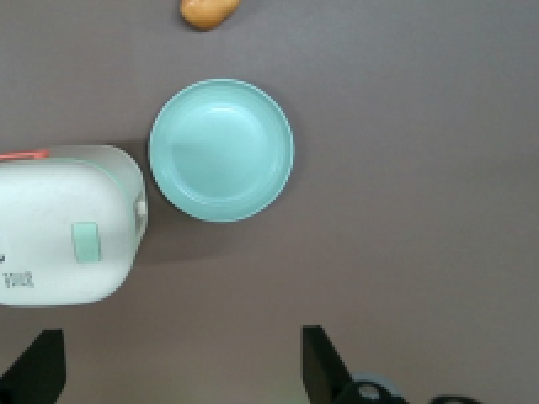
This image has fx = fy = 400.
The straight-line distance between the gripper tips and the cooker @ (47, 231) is 30.2 centimeters.
